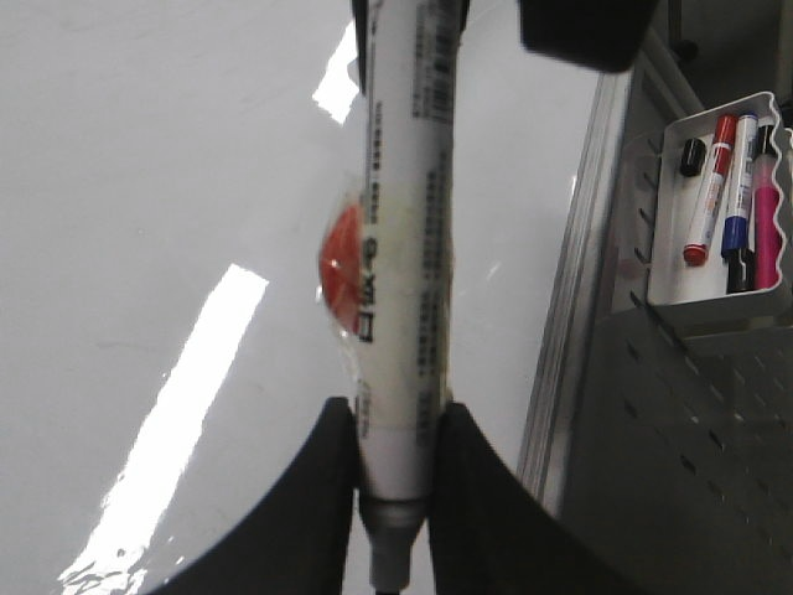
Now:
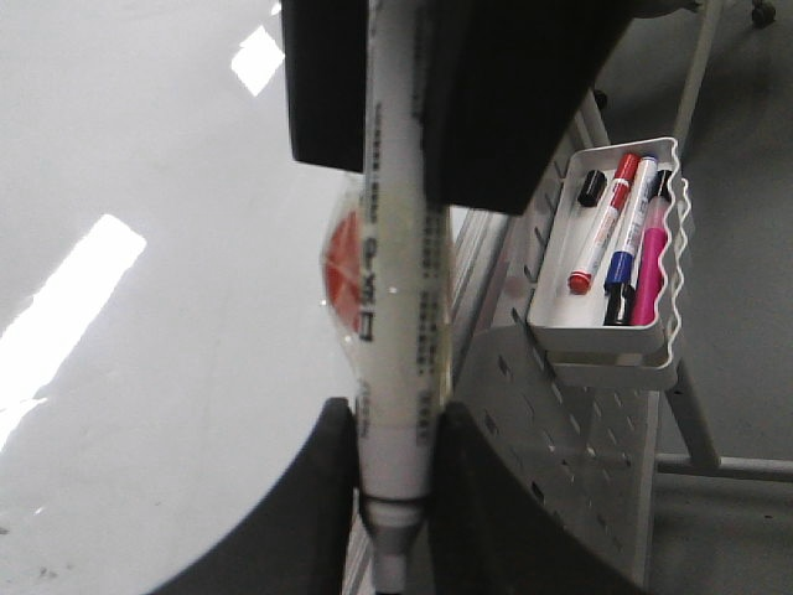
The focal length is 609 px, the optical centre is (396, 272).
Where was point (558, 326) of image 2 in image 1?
[680, 301]
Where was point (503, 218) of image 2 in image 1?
[604, 216]
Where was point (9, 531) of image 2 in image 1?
hidden
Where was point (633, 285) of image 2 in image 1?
[752, 249]
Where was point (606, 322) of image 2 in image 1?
[729, 290]
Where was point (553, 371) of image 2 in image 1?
[683, 345]
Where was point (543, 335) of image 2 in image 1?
[666, 312]
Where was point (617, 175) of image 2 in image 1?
[716, 139]
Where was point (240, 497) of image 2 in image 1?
hidden
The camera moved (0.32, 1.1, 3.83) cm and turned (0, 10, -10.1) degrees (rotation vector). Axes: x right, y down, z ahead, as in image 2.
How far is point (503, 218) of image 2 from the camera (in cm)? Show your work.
In image 1: (604, 216)
Lens distortion: small
Without the rotation = (604, 216) rotated by (0, -10, 10.1) degrees = (498, 245)
Parallax in y = 245 - 218 = 27 px
Pixels from centre = 245 - 272 = -27 px
Depth = (focal length * move down - pixels from centre * move ahead) / parallax = (609 * 1.1 - (-27) * 3.83) / 27 = (669.9 - (-103.41)) / 27 = 773.31 / 27 = 28.6 cm
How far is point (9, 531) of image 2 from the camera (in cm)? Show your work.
In image 1: hidden, so can't triangulate
Depth by eye ~ 17.6 cm
